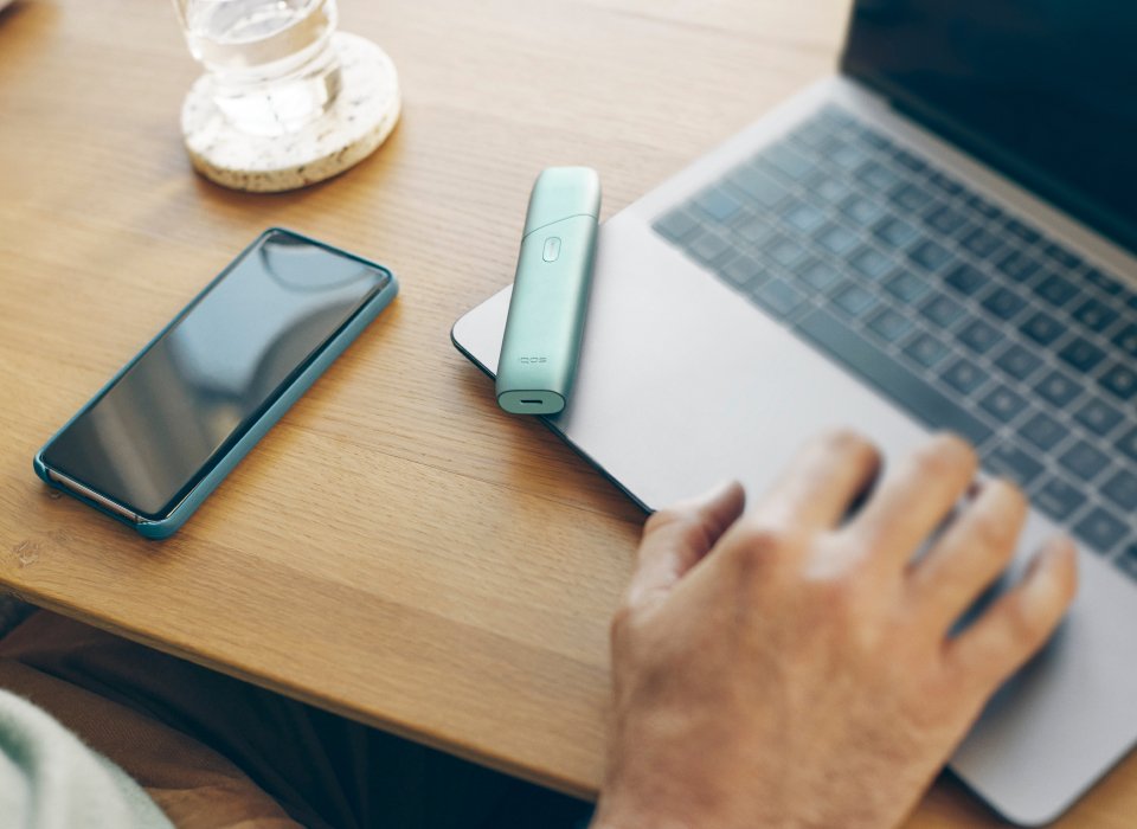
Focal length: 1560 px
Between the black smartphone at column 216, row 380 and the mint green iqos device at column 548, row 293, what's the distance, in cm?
14.1 cm.

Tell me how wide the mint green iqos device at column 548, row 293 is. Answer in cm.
3.1 cm.

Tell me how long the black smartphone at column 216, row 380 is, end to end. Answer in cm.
15.1 cm.

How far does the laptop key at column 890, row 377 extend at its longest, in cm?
8.6 cm.

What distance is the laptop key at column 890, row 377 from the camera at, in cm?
61.4 cm.

